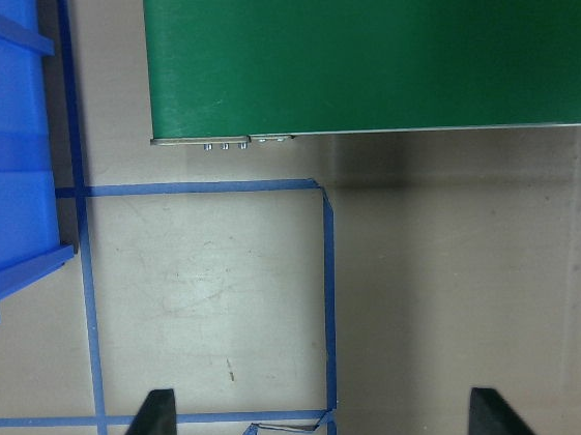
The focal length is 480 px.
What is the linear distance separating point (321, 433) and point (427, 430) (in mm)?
110

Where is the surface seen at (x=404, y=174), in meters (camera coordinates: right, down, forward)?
(0.109, -0.041, 0.461)

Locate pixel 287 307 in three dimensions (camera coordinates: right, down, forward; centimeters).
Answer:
(-0.3, 9.0, 47.9)

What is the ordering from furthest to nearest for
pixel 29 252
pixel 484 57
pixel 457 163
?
pixel 457 163 > pixel 29 252 > pixel 484 57

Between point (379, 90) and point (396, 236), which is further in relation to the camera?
point (396, 236)

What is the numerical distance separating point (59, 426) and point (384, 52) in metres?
0.483

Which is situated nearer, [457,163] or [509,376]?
[457,163]

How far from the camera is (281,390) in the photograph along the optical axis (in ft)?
1.611

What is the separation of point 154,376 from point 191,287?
0.102m

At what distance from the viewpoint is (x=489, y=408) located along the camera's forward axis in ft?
0.427

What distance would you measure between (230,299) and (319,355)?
0.351 feet

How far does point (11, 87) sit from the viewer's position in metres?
0.391

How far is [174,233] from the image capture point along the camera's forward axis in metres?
0.468

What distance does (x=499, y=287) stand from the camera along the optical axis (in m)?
0.477

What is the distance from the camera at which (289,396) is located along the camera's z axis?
492 millimetres

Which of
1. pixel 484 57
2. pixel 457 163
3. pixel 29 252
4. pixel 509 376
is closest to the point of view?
pixel 484 57

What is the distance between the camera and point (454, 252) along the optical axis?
0.472 metres

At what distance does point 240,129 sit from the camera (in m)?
0.383

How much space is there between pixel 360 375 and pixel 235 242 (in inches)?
7.36

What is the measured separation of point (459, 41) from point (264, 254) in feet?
0.827

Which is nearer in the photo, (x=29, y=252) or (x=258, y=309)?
(x=29, y=252)

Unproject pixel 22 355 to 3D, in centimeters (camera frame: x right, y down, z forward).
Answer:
(-27.3, 14.1, 48.5)

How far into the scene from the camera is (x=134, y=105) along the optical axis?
45.1cm
